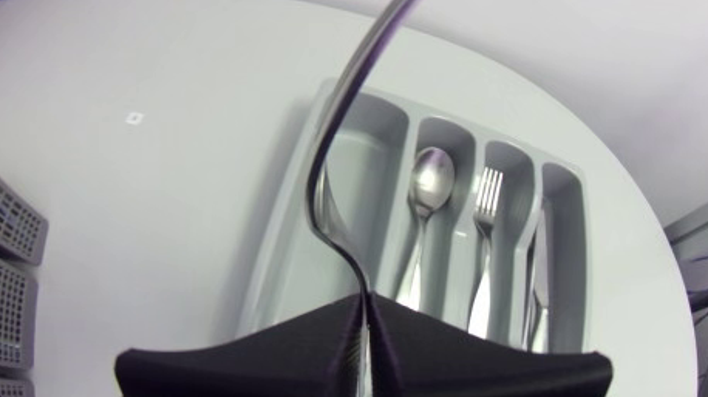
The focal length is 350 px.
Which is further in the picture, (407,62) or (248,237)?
(407,62)

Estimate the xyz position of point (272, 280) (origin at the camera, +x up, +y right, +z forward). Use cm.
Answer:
(-6.1, -6.2, 25.6)

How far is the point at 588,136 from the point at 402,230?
1.158ft

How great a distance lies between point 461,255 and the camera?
28.7cm

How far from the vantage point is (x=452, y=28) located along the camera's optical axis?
0.46m

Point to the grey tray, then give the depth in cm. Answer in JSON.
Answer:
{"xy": [282, 220], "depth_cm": 24.3}

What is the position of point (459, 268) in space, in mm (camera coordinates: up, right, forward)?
(-58, 89, 282)

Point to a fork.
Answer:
(323, 155)

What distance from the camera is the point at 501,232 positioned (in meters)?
0.32

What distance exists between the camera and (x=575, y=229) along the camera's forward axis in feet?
0.98

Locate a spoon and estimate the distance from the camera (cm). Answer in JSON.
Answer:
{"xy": [428, 181], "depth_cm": 31.4}

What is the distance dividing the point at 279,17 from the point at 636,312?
0.61 m

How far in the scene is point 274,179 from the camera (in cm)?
31.6

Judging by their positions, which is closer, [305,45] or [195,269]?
[195,269]

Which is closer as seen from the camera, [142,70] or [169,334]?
[169,334]

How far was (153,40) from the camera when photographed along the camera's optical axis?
374 mm

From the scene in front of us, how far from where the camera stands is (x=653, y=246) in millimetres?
372

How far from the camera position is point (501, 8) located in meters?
0.41

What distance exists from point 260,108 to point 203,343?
23.4cm

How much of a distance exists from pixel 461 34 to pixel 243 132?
13.59 inches
